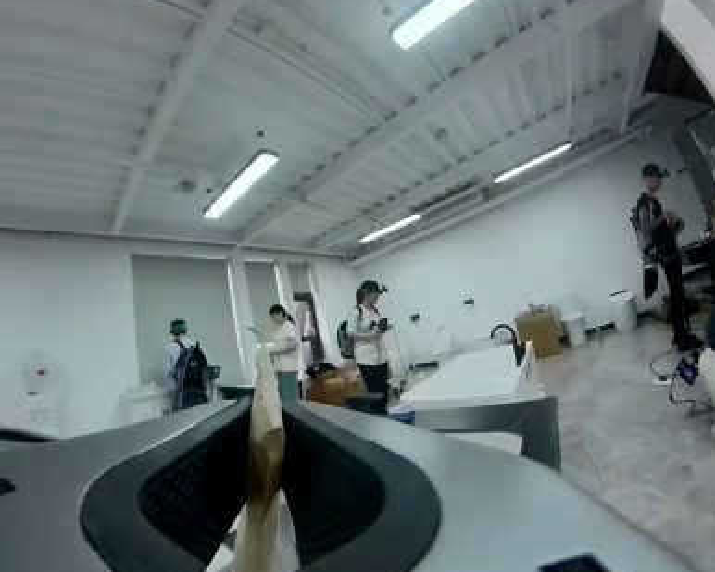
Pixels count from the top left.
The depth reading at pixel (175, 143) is 1.87m.
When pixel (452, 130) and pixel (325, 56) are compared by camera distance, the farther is pixel (452, 130).
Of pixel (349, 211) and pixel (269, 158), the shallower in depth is pixel (269, 158).
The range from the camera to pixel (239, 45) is 1.30m.
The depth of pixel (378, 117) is 2.48m.
